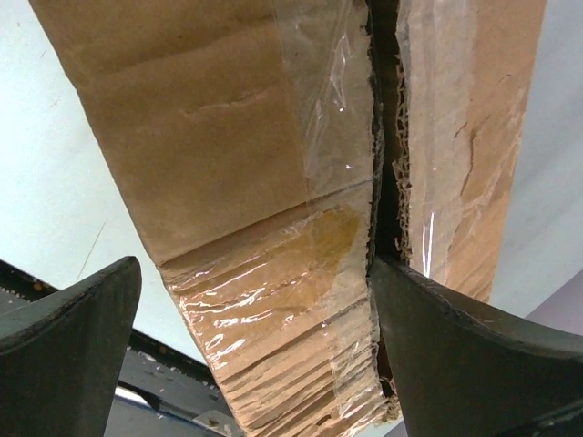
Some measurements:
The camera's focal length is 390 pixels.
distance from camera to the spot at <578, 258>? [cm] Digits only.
72.5
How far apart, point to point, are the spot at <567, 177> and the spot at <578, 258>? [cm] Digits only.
23.0
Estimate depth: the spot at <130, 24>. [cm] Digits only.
8.1
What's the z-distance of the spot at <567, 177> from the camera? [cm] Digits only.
57.4
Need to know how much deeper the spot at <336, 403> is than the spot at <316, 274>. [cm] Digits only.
4.1
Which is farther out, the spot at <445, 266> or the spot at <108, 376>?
spot at <445, 266>
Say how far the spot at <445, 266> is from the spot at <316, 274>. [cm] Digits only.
5.9
